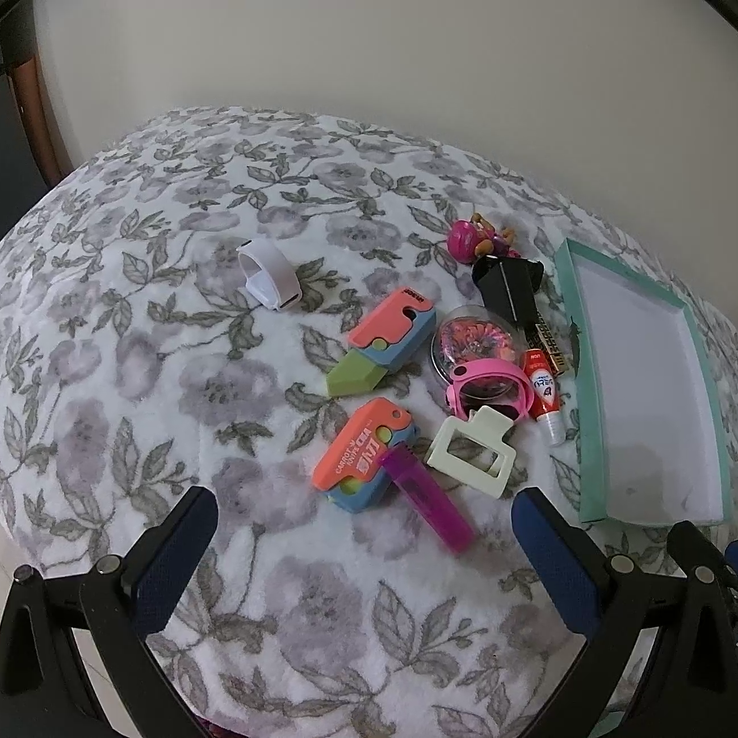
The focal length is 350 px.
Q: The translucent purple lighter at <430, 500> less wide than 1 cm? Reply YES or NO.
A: NO
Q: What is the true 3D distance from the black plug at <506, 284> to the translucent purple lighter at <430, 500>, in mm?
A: about 170 mm
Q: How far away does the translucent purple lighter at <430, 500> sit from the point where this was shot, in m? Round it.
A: about 0.19 m
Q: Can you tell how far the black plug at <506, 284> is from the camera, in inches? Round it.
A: about 10 in
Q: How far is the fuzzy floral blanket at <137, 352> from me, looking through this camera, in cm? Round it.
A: about 23 cm
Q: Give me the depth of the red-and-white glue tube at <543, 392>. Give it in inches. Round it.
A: about 9 in
